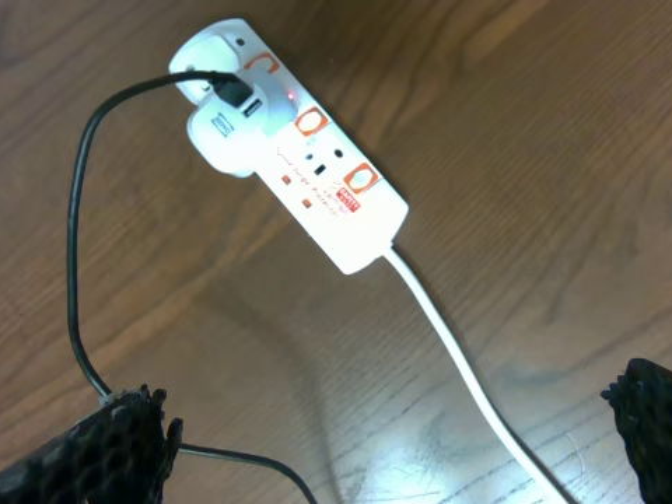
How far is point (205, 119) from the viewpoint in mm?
297

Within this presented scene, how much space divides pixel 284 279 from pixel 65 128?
8.56 inches

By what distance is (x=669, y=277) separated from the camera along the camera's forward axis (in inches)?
11.83

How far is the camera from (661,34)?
11.91 inches

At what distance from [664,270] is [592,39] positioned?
0.570 feet

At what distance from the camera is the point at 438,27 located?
0.33 metres

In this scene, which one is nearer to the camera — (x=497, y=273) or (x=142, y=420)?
(x=142, y=420)

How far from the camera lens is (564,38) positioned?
315mm

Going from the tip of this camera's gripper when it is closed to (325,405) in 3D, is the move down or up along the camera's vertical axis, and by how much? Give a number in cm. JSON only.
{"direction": "down", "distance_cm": 8.1}

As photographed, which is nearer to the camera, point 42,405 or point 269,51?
point 269,51

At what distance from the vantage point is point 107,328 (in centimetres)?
37.3

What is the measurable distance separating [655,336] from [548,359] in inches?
3.02

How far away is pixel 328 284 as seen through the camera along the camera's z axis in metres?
0.34

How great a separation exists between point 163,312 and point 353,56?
245 mm

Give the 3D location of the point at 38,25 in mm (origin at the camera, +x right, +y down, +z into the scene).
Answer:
(-240, -183, 385)

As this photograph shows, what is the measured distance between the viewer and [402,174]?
33.4 cm

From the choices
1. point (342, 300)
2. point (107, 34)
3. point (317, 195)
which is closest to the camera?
point (317, 195)

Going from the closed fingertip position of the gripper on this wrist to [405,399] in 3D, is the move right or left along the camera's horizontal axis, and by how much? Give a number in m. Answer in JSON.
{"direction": "right", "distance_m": 0.044}

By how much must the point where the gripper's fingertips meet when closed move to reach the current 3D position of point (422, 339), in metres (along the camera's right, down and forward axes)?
(0.056, 0.030, 0.236)

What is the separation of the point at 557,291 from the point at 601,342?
1.85 inches

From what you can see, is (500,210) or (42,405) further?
(42,405)

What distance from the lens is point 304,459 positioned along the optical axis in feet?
1.13

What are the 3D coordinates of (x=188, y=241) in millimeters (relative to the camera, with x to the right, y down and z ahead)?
(-113, -8, 362)

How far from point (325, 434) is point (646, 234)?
275mm

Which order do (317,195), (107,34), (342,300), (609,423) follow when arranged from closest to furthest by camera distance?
(609,423) → (317,195) → (342,300) → (107,34)

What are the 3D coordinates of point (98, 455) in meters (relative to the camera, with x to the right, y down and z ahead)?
(-0.040, 0.034, 0.079)

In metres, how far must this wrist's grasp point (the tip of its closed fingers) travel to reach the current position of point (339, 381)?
0.25
